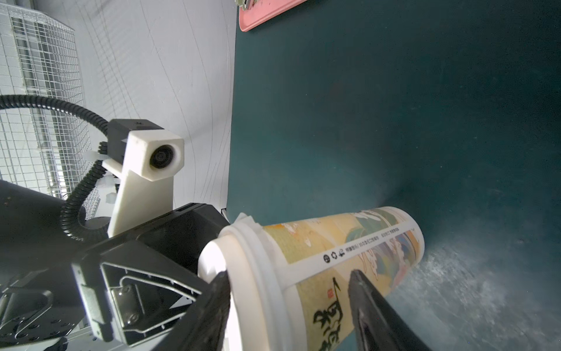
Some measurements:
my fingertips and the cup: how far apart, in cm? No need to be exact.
1 centimetre.
